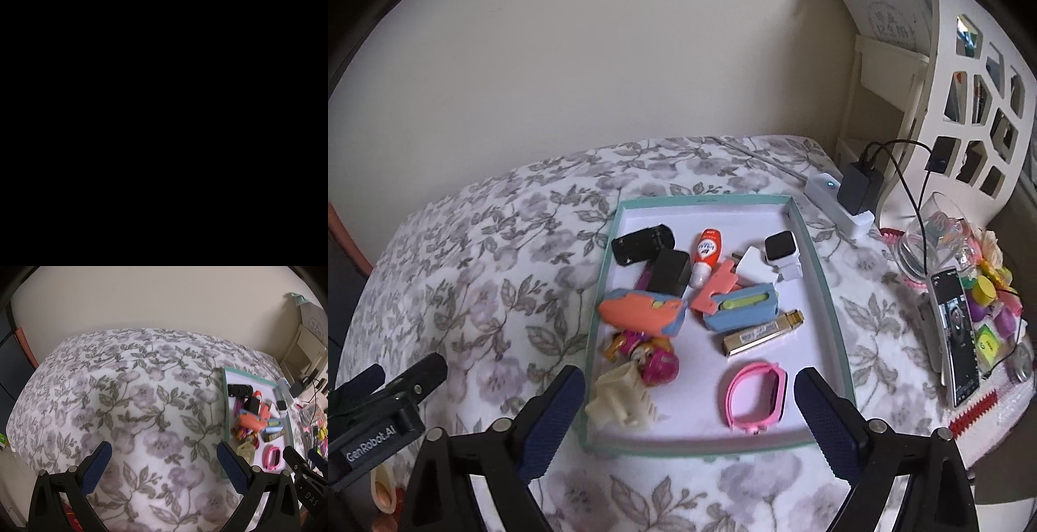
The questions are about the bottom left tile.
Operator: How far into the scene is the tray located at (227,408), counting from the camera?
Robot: 249 mm
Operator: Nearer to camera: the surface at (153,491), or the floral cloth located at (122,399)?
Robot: The surface at (153,491)
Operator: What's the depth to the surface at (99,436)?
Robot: 245 mm
